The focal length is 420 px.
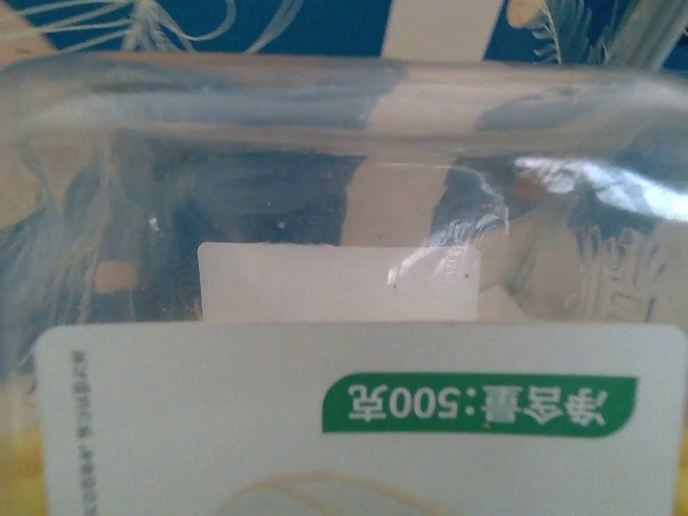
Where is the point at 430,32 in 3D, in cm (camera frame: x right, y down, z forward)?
(7.3, -19.0, 35.5)

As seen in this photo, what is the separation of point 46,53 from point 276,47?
0.14 metres

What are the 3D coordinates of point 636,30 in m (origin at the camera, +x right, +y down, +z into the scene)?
(0.356, -0.276, 0.511)

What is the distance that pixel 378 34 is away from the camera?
330 mm

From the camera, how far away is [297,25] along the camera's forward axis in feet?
0.96

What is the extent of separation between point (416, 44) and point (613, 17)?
290 mm

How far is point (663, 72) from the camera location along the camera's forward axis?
20.44 inches

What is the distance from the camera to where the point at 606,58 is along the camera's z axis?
1.719ft

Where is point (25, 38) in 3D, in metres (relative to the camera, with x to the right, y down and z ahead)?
(-0.168, -0.115, 0.220)

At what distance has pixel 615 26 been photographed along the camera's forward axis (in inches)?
19.34

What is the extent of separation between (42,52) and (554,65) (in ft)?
1.58

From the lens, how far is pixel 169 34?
0.25m

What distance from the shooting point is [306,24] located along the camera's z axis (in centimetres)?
29.5

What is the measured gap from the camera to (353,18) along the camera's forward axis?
310mm

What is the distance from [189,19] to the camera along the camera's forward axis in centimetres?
25.5
